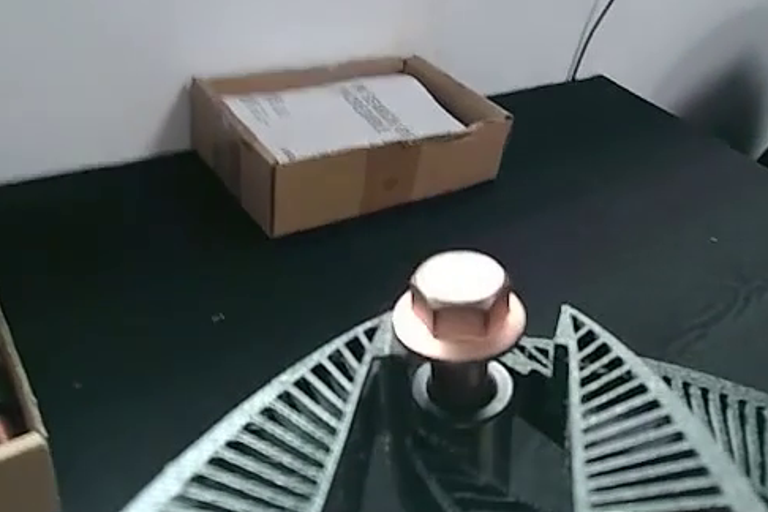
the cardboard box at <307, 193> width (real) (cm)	19.9
